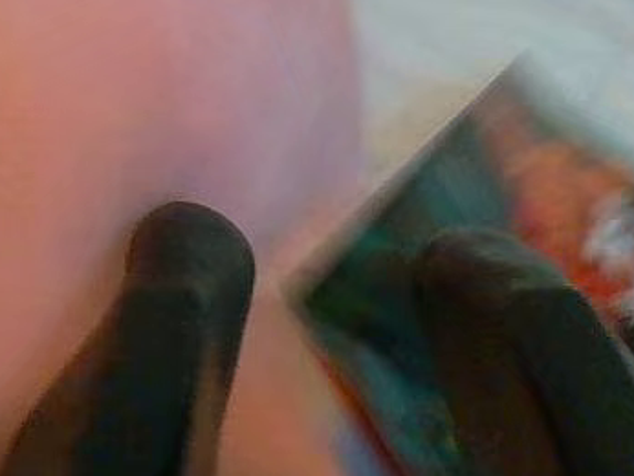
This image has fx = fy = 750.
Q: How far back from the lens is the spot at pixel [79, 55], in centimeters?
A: I'd say 9.4 cm.
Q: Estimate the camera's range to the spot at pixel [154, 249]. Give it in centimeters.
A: Around 9.2 cm.
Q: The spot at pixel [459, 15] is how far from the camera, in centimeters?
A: Looks like 33.3 cm.
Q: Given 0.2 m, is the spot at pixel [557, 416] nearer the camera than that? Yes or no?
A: yes
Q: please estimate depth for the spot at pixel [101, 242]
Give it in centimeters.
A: Roughly 9.3 cm.
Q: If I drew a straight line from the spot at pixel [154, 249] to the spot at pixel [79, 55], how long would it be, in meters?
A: roughly 0.027 m
